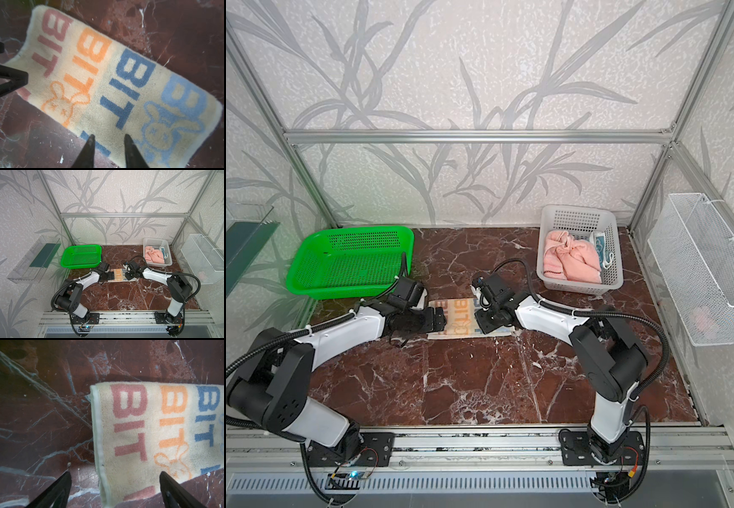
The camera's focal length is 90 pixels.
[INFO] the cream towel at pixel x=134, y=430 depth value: 11.5 cm.
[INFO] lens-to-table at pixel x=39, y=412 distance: 10.6 cm.
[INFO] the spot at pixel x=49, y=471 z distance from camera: 11.2 cm.
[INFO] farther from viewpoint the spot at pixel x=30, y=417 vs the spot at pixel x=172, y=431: The spot at pixel x=172, y=431.
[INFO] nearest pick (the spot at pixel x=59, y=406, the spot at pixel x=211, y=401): The spot at pixel x=59, y=406.
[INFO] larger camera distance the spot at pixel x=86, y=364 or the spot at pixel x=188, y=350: The spot at pixel x=188, y=350.
